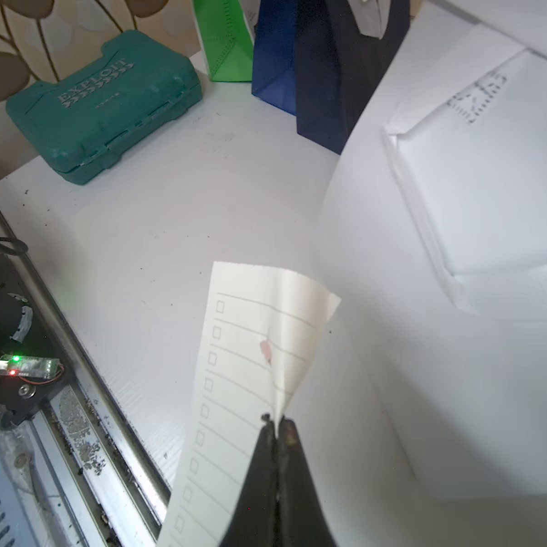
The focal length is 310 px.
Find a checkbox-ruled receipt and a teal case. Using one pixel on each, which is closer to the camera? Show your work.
Checkbox-ruled receipt: at (244, 379), depth ≈ 11.7 cm
Teal case: at (102, 104), depth ≈ 44.0 cm
Compare the depths: 11.7 < 44.0
Answer: checkbox-ruled receipt
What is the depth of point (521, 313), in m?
0.147
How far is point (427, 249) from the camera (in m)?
0.184
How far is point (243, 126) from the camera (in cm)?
46.0
